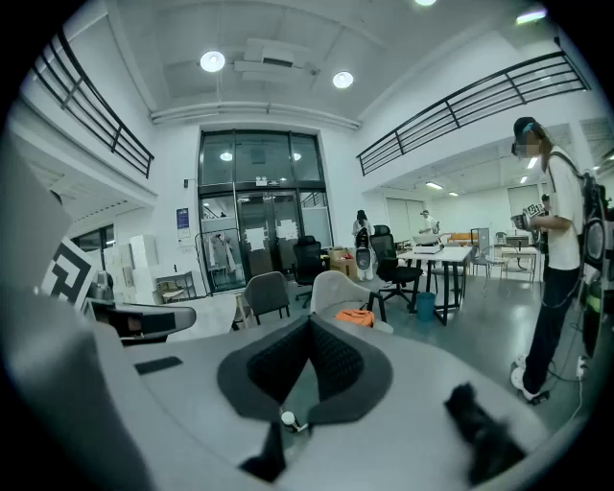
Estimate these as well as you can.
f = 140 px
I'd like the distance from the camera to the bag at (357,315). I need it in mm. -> 939 mm, roughly.
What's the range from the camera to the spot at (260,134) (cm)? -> That's 360.5 cm.
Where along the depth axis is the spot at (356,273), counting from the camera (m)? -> Roughly 3.421 m.
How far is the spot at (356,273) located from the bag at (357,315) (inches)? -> I get 102.8 in.
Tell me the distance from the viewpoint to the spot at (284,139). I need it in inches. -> Its depth is about 152.9 in.
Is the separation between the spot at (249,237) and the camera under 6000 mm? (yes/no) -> Yes
